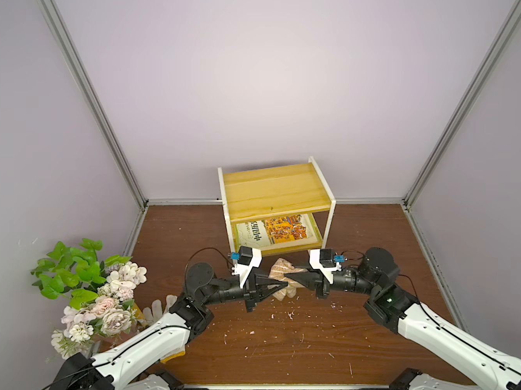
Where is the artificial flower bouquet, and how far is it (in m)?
(101, 285), 0.661 m
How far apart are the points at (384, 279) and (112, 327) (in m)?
0.574
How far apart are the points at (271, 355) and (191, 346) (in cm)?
24.1
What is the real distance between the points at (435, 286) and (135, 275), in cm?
96.4
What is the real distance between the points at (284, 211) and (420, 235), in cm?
74.2
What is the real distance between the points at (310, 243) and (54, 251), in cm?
69.1
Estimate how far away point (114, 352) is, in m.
0.472
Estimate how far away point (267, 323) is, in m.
0.895
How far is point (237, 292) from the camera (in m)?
0.630
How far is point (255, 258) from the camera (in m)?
0.593
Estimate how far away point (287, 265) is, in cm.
62.9
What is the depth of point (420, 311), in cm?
53.8
